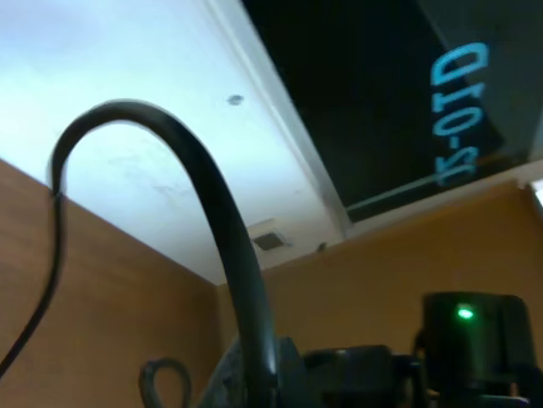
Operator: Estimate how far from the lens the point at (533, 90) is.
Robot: roughly 76.4cm
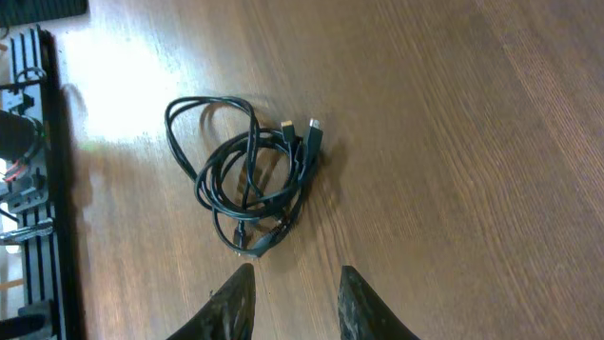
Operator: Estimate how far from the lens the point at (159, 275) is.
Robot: roughly 38.0cm
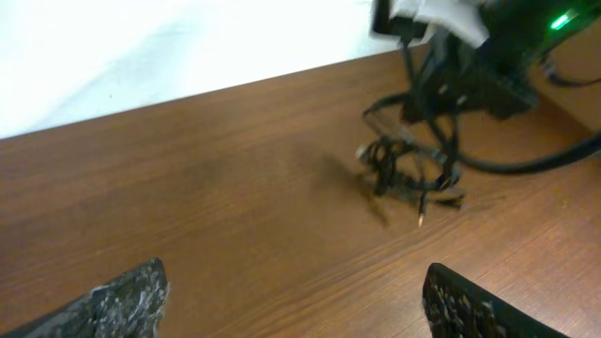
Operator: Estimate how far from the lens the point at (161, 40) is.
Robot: roughly 45.3cm
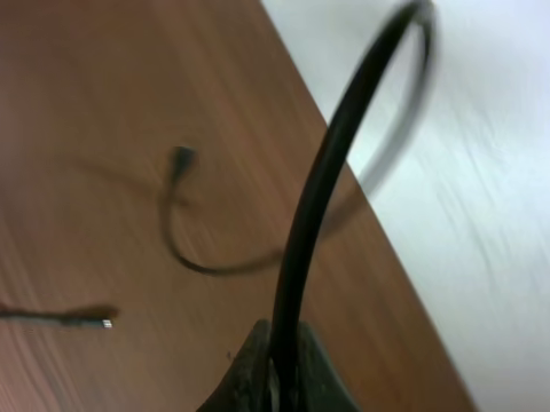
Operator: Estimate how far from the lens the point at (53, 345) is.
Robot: roughly 34.8cm
